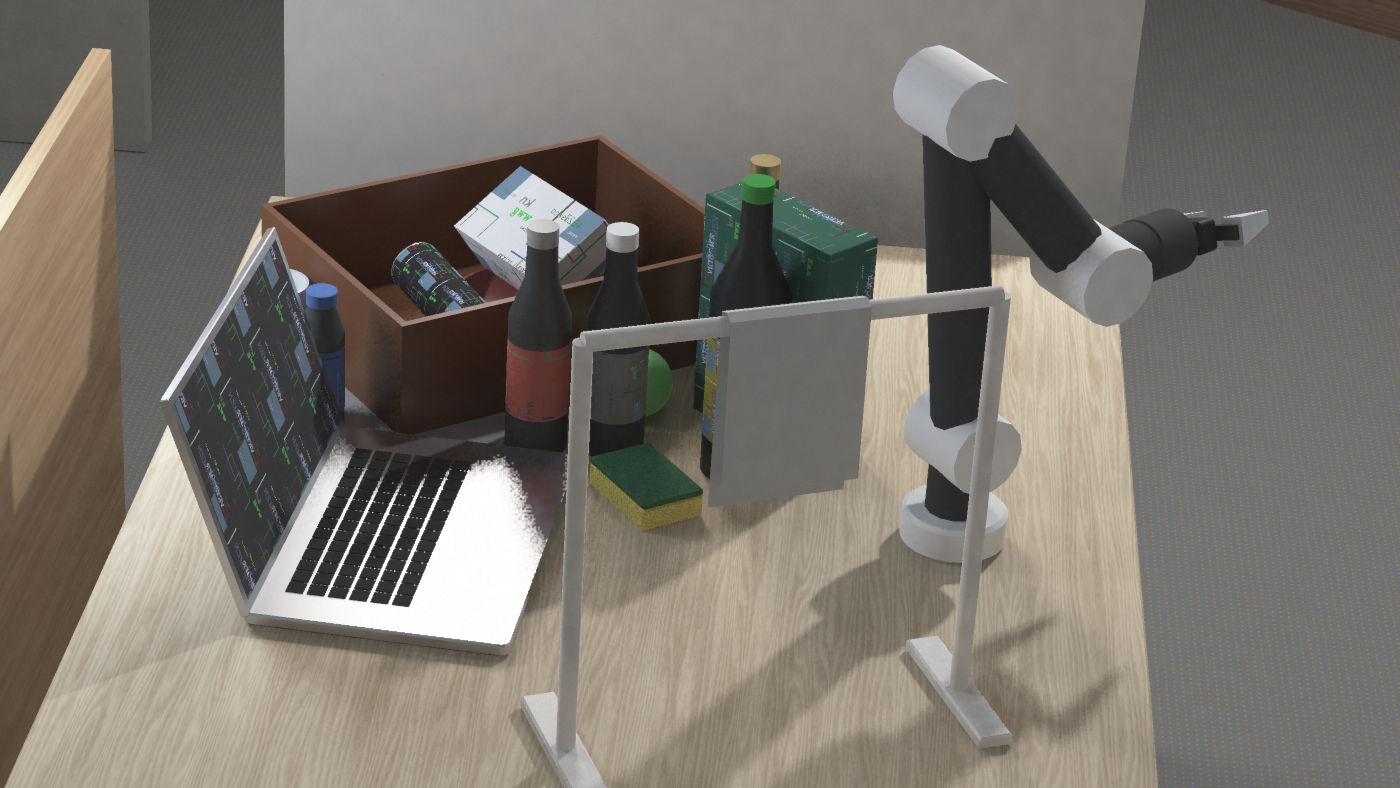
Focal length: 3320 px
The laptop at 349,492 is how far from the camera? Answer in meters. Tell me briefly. Depth: 3.06 meters.
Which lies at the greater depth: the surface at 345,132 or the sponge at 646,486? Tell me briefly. Looks like the surface at 345,132.
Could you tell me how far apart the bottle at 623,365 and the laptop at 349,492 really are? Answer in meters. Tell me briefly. Around 0.28 meters, point to point.
